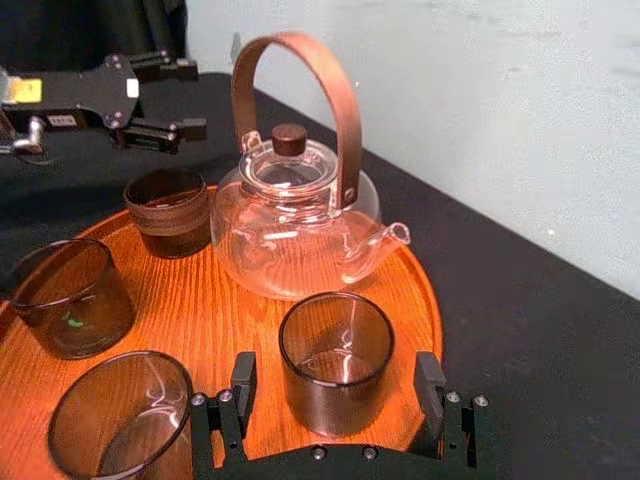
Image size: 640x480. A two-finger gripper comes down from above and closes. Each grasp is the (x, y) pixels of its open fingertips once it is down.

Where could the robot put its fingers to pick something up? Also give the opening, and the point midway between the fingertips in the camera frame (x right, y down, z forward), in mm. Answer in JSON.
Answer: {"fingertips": [[263, 359], [408, 366]], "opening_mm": 88, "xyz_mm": [8, 71, 239]}

